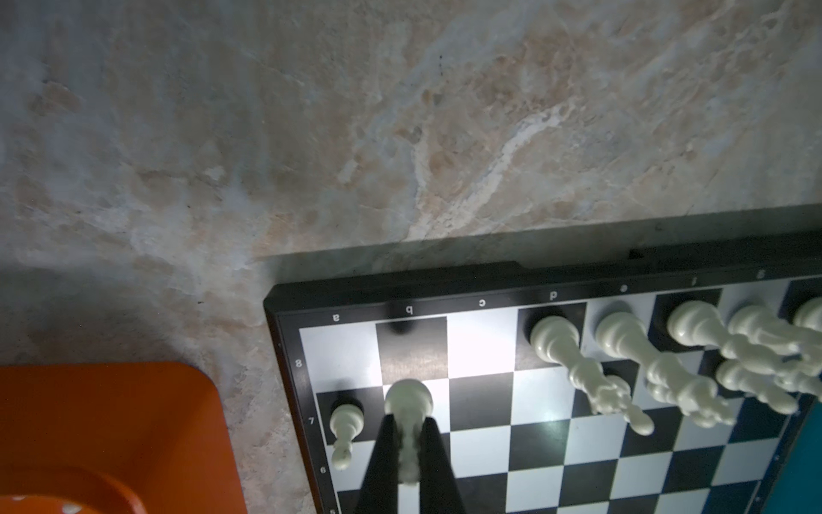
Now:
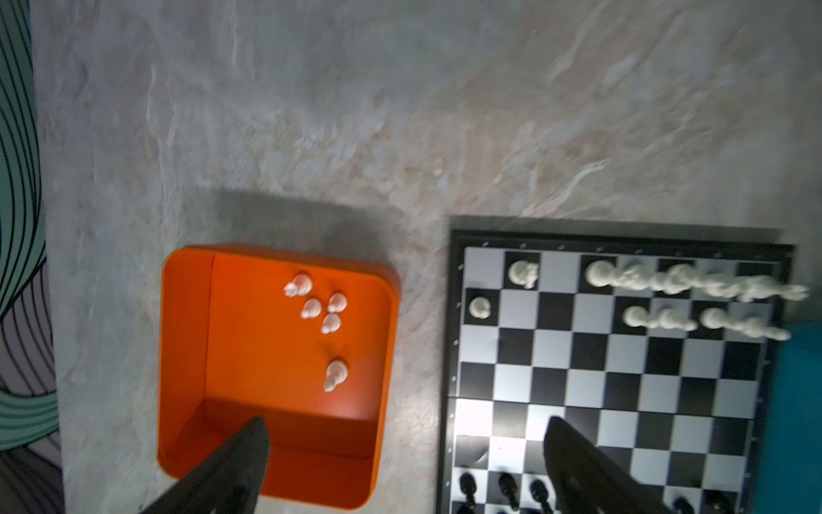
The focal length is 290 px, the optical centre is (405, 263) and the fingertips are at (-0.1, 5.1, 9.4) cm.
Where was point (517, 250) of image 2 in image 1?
[398, 319]
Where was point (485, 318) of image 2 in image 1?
[359, 434]
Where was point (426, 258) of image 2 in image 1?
[245, 339]
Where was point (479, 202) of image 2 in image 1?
[320, 225]
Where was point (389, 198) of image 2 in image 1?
[131, 240]
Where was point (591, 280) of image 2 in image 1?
[541, 352]
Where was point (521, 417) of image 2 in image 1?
out of view
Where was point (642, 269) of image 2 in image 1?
[630, 321]
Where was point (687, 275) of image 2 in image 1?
[706, 320]
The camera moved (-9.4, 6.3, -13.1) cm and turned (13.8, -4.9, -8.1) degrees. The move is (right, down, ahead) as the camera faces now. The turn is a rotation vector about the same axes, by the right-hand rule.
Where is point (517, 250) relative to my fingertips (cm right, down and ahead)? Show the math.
In image 1: (398, 319)
Lens distortion: small
Without the rotation = (398, 319) rotated by (-13.8, 4.9, 8.1) degrees = (410, 396)
Disparity in y = 396 - 250 = 146 px
Pixels from centre = 396 - 263 = 133 px
Depth = (focal length * move down - pixels from centre * move ahead) / disparity = (290 * 6.3 - 133 * (-13.1)) / 146 = (1827 - (-1742.3)) / 146 = 3569.3 / 146 = 24.4 cm
Right of the camera = (x - centre x) * depth / focal length = (517 - 405) * 24.4 / 290 = 9.4 cm
Down from the camera = (y - centre y) * depth / focal length = (250 - 263) * 24.4 / 290 = -1.1 cm
From the fingertips = (right, down, depth) - fingertips = (9.4, -1.1, 24.4) - (-0.1, 5.1, 9.4) = (9.5, -6.2, 15.0) cm
Between the fingers? no
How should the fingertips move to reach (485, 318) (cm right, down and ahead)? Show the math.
In image 1: (359, 434)
Lens distortion: small
Without the rotation = (359, 434) rotated by (-13.8, 4.9, 8.1) degrees = (344, 533)
Disparity in y = 533 - 318 = 215 px
Pixels from centre = 533 - 263 = 270 px
Depth = (focal length * move down - pixels from centre * move ahead) / disparity = (290 * 6.3 - 270 * (-13.1)) / 215 = (1827 - (-3537)) / 215 = 5364 / 215 = 24.9 cm
Right of the camera: about 7.0 cm
Down from the camera: about 4.4 cm
From the fingertips = (right, down, depth) - fingertips = (7.0, 4.4, 24.9) - (-0.1, 5.1, 9.4) = (7.1, -0.7, 15.5) cm
Between the fingers? no
